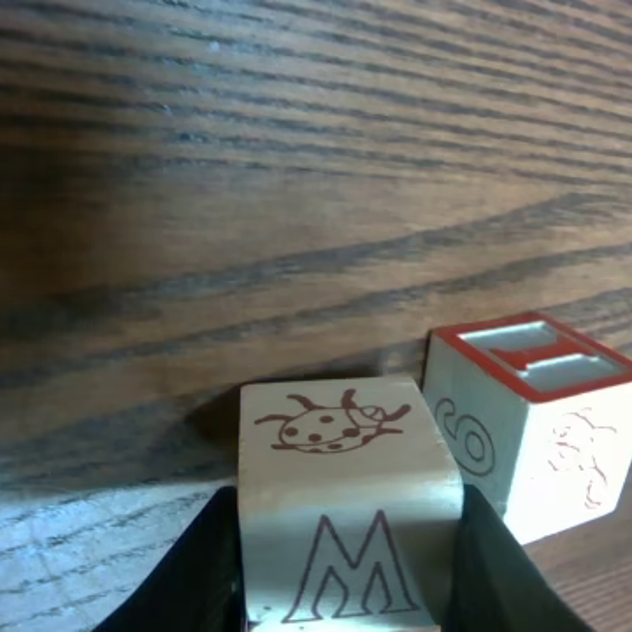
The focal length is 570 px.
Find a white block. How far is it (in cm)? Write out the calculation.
Position in the image: (350, 474)
Endpoints: (239, 505), (462, 502)
Size in pixels = √((462 − 239)² + (505 − 502)²) = 223 px
Actual size ≈ 3.0 cm
Distance = focal length × actual size ÷ size in pixels = 570 × 3.0 ÷ 223 = 7.7 cm
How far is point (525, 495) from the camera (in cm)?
9.7
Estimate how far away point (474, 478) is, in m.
0.105
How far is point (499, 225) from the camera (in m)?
0.111
